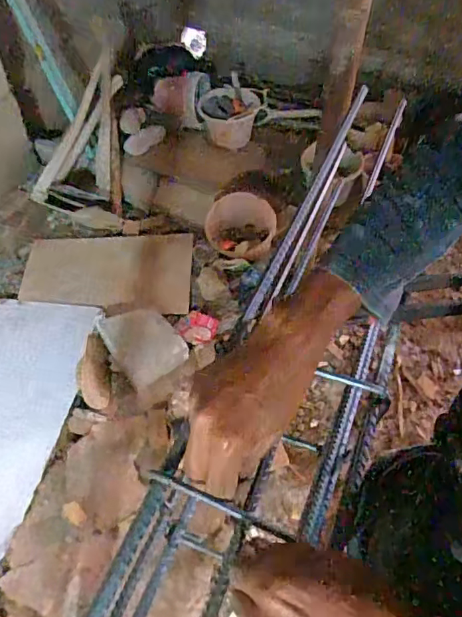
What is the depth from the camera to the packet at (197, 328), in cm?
175.3
